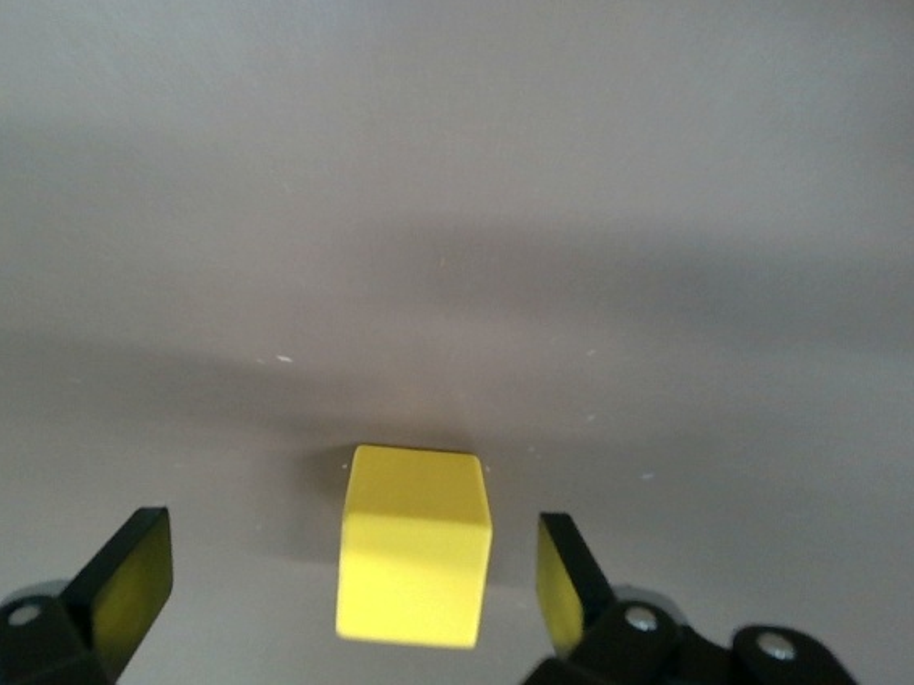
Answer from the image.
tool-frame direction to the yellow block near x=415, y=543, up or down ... down
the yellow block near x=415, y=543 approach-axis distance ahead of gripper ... 3.6 cm
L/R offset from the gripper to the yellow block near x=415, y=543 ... 1.6 cm right
